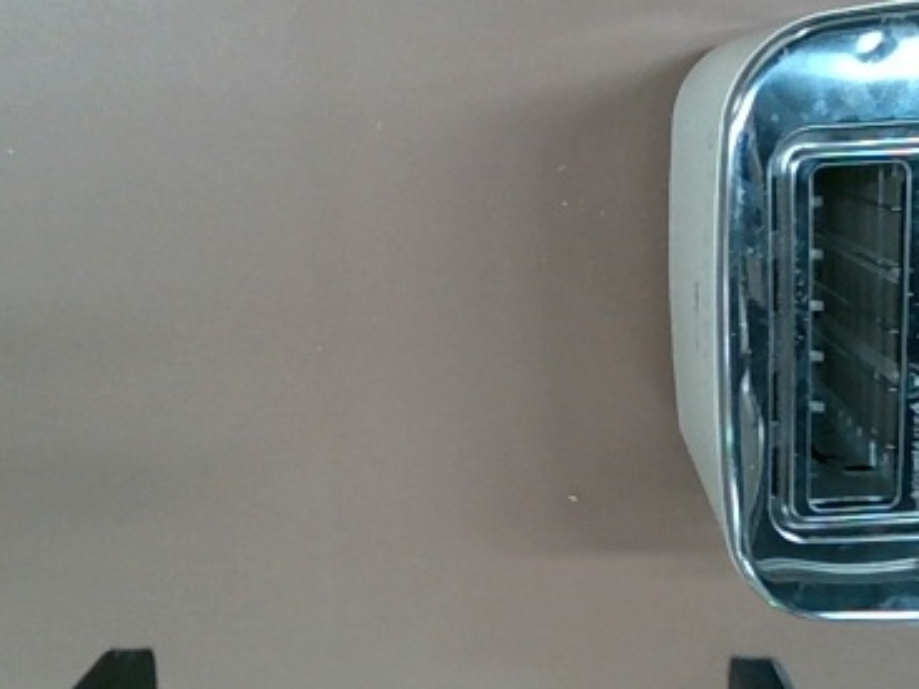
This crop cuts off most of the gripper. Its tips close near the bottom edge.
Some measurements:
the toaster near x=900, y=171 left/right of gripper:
right
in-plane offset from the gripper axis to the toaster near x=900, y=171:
right 160 mm; up 94 mm
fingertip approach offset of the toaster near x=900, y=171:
215 mm
